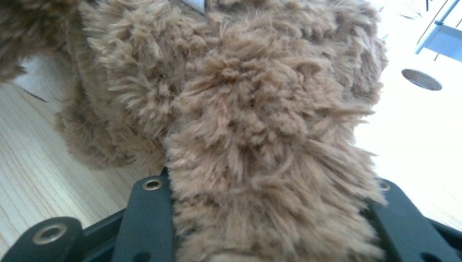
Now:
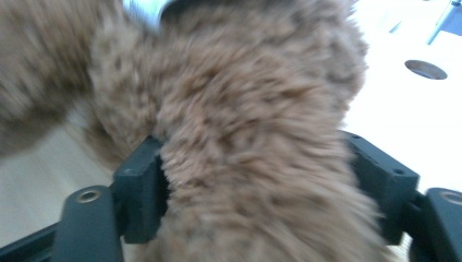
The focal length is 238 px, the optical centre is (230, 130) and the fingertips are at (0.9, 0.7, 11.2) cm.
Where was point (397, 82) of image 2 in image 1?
[395, 90]
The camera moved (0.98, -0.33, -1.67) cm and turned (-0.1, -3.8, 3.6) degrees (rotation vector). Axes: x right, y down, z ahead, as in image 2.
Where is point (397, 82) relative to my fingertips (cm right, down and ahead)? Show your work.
In image 1: (395, 90)
Lens distortion: small
Corrected for the turn = (395, 90) rotated by (0.1, 3.8, -3.6) degrees = (417, 76)
Disparity in x = 417 - 397 = 20 px
Pixels from centre = 417 - 230 = 187 px
Depth = (focal length × move right - pixels from centre × move ahead) / disparity = (238 × 0.98 - 187 × (-1.67)) / 20 = (233.24 - (-312.29)) / 20 = 545.53 / 20 = 27.3 cm
Right of the camera ≈ 19.4 cm
Down from the camera ≈ -5.6 cm
Offset = (right, down, depth) - fingertips = (19.4, -5.6, 27.3) - (0.9, 0.7, 11.2) = (18.5, -6.3, 16.1) cm
Is that point where the fingertips would close? no
